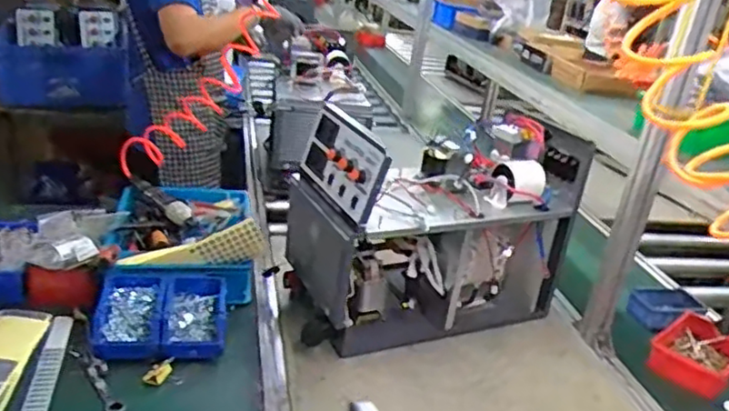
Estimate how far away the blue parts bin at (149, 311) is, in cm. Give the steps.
Edges: (91, 317), (227, 317)
True size ≈ 23.4 cm
Size in pixels = 227 − 91 = 136 px
Focal length ≈ 640 px
Distance from the camera = focal length × true size ÷ size in pixels = 640 × 23.4 ÷ 136 = 110.1 cm
